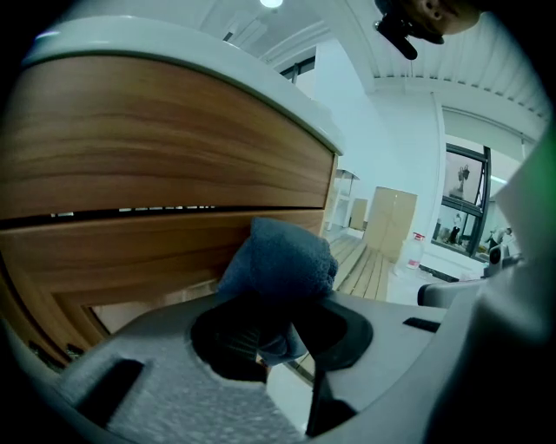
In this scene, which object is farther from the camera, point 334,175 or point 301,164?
point 334,175

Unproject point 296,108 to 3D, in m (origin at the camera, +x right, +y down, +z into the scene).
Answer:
(0.014, -0.081, 0.079)

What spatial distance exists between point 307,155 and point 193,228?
0.11m

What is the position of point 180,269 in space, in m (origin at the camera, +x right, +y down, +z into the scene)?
(-0.055, 0.029, 0.062)

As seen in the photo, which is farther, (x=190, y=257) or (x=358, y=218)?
(x=358, y=218)

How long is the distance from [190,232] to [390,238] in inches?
86.72

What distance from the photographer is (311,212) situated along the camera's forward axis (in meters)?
0.14

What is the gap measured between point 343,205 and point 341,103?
195.6cm

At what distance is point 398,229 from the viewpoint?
143.7cm

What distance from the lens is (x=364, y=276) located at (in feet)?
3.15

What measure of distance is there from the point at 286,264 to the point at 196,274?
0.06 m

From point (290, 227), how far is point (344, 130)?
2.63 m

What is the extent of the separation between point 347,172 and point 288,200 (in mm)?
1577

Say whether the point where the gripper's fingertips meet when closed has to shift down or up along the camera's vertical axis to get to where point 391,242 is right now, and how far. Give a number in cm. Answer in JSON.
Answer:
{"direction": "down", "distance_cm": 27.8}

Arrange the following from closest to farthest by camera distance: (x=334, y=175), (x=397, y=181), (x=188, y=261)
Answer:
1. (x=188, y=261)
2. (x=334, y=175)
3. (x=397, y=181)

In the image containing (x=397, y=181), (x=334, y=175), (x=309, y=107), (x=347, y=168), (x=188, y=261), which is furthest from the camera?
(x=347, y=168)

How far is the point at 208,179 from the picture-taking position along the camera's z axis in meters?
0.06

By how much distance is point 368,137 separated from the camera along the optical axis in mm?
1629

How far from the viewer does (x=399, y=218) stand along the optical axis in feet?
4.70

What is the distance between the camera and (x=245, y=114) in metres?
0.06

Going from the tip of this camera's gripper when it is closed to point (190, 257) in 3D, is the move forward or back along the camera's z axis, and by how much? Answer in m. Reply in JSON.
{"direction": "back", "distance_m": 0.045}

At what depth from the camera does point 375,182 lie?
1.66m

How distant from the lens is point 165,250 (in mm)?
54

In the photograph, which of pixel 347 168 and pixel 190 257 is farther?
pixel 347 168

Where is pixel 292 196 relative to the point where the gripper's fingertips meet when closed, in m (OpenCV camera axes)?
(0.005, -0.073, 0.003)

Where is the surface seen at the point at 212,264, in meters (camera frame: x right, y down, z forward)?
(-0.041, 0.029, 0.076)

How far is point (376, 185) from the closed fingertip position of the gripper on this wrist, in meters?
2.20
